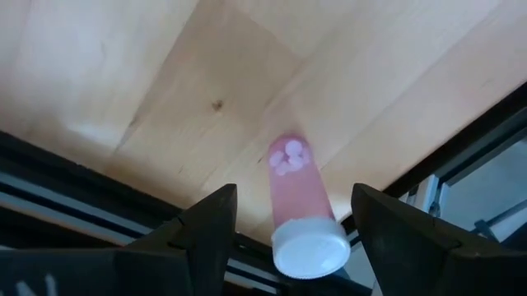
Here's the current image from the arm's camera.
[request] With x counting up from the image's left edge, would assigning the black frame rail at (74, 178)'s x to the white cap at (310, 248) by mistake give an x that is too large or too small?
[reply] too small
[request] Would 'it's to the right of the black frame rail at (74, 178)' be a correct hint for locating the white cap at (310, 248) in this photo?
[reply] yes
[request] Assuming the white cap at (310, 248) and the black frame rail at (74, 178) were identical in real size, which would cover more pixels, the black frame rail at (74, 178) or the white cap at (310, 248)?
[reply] the white cap
